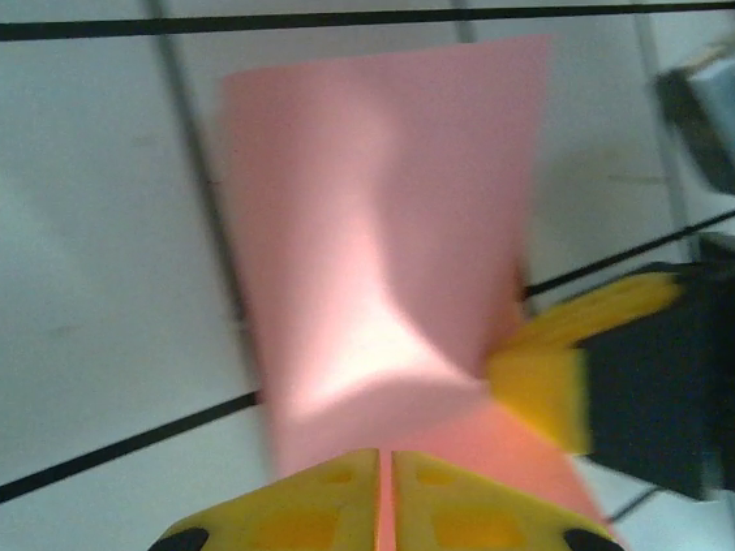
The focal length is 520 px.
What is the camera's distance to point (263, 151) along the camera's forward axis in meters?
0.145

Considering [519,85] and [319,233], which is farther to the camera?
[519,85]

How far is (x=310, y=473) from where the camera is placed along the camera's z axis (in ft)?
0.261

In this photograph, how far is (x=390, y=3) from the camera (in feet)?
0.542

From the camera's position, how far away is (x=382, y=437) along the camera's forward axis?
15.7cm

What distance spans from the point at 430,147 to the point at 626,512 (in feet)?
0.549

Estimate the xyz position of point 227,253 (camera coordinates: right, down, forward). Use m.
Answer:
(-0.037, -0.006, 0.139)

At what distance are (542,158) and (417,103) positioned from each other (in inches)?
2.22

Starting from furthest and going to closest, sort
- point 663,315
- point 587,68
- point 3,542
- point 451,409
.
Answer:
point 587,68
point 451,409
point 663,315
point 3,542

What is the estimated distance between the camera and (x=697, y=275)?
0.148m

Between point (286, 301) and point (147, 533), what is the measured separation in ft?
0.223

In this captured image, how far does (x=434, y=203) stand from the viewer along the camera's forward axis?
0.170 metres

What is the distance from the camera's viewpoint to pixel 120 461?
12.5 centimetres

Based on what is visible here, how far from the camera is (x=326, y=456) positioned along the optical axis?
5.87 inches

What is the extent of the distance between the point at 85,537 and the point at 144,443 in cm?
2.4

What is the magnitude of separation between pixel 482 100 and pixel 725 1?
17.2cm

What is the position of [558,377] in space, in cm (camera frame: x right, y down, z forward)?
(5.6, 3.0, 14.9)

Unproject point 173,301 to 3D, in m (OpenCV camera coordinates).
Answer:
(-0.049, 0.007, 0.132)

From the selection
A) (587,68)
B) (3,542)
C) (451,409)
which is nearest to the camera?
(3,542)

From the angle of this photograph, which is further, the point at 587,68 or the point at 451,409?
the point at 587,68

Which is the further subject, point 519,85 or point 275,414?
point 519,85

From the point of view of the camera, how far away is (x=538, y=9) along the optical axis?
0.641ft

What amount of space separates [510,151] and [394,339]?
8.1 centimetres
